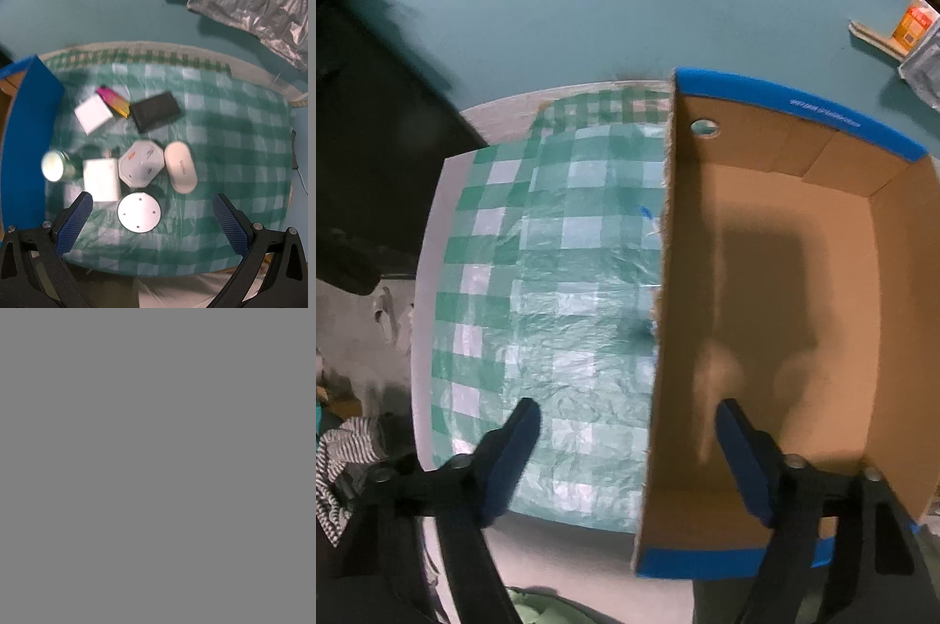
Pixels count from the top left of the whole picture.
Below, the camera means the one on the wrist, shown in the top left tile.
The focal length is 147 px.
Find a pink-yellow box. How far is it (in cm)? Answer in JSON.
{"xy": [113, 100], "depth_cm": 21.6}
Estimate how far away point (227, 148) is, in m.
0.220
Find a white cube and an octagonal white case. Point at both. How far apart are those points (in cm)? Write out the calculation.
White cube: at (92, 113), depth: about 19.5 cm
Octagonal white case: at (141, 162), depth: about 19.5 cm
Gap in the image plane: about 10.0 cm
Depth gap = 19.5 - 19.5 = 0.0 cm
Total distance = sqrt(gap in the image plane^2 + depth gap^2) = sqrt(10.0^2 + 0.0^2) = 10.0 cm
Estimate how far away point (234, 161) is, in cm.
21.7
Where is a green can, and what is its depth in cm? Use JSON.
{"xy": [54, 166], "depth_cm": 15.0}
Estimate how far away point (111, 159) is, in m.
0.187
